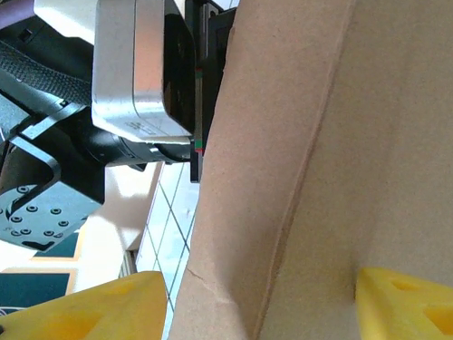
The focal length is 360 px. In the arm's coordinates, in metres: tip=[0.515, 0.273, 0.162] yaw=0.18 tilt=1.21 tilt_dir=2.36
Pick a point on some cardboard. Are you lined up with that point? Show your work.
Cardboard: at (375, 140)
Spot straight below the gripper: (259, 287)
Offset right in the picture: about 0.031 m
Offset up in the picture: about 0.033 m
Picture right, in the arm's axes = (cos(yaw), sin(yaw)) = (cos(0.18), sin(0.18)) = (0.984, 0.179)
Picture up, in the arm's axes = (-sin(yaw), cos(yaw)) = (-0.179, 0.984)
Move = offset right * picture right + offset up * picture up = 0.031 * (0.984, 0.179) + 0.033 * (-0.179, 0.984) = (0.025, 0.038) m
Target = tip + move = (0.515, 0.273) + (0.025, 0.038) = (0.540, 0.311) m
Distance to move = sqrt(0.025^2 + 0.038^2) = 0.045 m
Lined up (within 0.02 m)? 0.045 >= 0.02, so no
